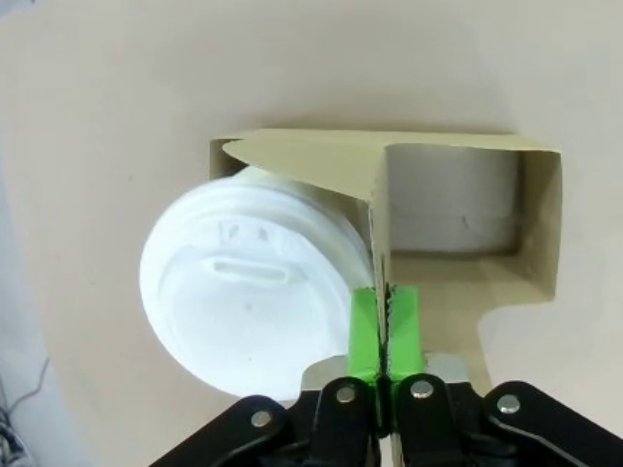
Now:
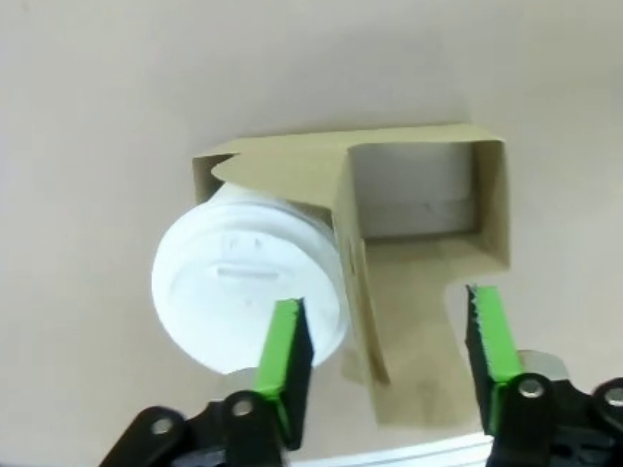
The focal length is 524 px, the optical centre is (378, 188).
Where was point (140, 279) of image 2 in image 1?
hidden
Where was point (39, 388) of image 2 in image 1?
out of view
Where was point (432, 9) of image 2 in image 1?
out of view
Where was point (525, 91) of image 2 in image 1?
out of view
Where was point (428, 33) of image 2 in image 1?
out of view
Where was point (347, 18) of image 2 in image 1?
out of view
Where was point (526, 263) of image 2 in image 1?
out of view
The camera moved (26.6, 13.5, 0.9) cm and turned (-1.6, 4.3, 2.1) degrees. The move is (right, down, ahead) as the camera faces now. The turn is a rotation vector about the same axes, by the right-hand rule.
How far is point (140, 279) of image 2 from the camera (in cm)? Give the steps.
Same point in image 1: hidden, so can't triangulate
Depth by eye ≈ 38.8 cm
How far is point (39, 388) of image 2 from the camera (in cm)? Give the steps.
Same point in image 1: out of view, so can't triangulate
Depth by eye ≈ 40.4 cm
